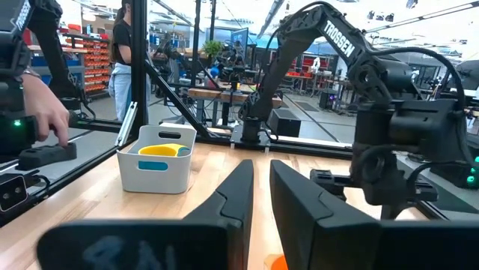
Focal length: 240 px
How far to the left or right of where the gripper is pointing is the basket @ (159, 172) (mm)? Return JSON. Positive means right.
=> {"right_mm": -156}
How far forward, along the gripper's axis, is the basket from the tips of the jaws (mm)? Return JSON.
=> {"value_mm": 286}
